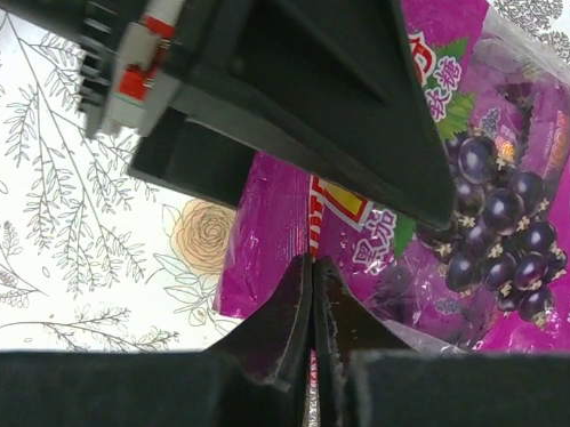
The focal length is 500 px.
> Distance of the bag at (x=514, y=214) from the lens?
6.3 in
> Estimate the distance between the camera and the spot at (x=121, y=336).
9.7 in
> The spot at (x=495, y=174) is how far from the camera?
6.2 in
